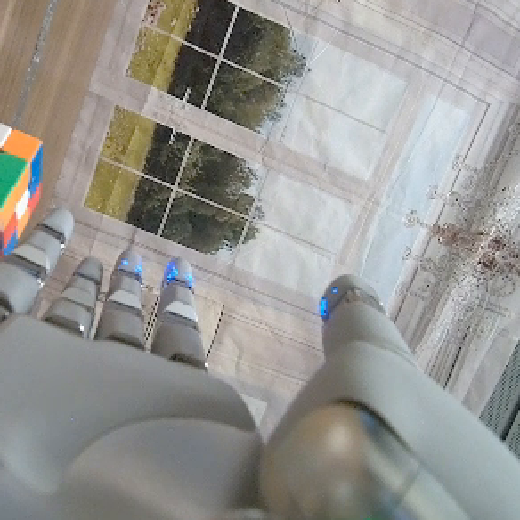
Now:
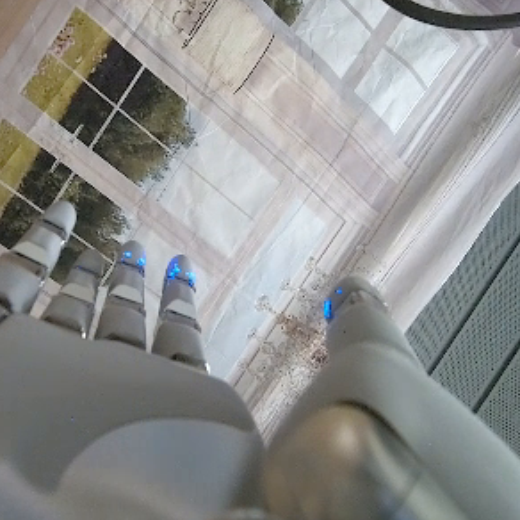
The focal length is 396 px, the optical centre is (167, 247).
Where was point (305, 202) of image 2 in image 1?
[440, 95]
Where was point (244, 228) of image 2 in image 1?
[378, 144]
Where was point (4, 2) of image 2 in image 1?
out of view
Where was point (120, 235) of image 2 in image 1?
[249, 188]
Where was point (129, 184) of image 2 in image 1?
[247, 133]
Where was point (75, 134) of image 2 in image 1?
[185, 99]
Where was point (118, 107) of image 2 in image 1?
[221, 58]
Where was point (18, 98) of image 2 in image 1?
[125, 81]
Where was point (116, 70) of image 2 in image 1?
[212, 19]
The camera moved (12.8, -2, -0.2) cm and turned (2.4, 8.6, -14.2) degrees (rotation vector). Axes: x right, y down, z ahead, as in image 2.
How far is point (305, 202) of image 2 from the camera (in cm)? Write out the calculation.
Same point in image 1: (440, 95)
Lens distortion: small, but non-square pixels can throw off triangulation
Depth by eye ~ 69.3 cm
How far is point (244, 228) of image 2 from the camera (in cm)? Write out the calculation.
Same point in image 1: (378, 144)
Lens distortion: small, but non-square pixels can throw off triangulation
Depth by eye ~ 68.0 cm
